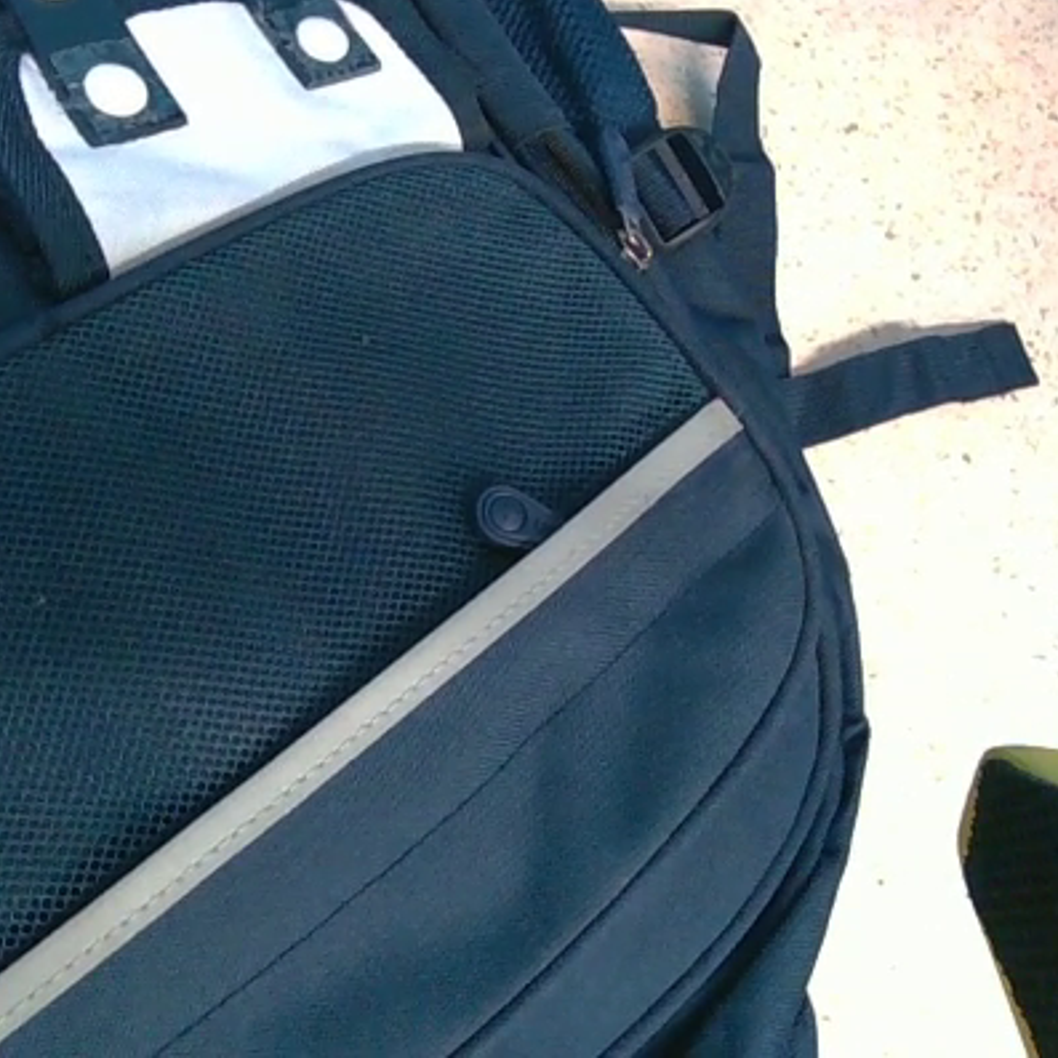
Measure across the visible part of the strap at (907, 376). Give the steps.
Real span: about 2.3 cm
Opposite edges: (899, 345), (917, 412)
Apparent span = sqrt((917 - 899)^2 + (412 - 345)^2) = 69 px
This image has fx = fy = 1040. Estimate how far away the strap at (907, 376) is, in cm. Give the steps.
Depth = focal length * real span / apparent span = 1040 * 2.3 / 69 = 34.7 cm
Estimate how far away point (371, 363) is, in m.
0.229
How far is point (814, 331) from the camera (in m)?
0.350
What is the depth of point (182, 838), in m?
0.185
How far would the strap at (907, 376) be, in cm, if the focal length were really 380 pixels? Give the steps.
Depth = focal length * real span / apparent span = 380 * 2.3 / 69 = 12.7 cm
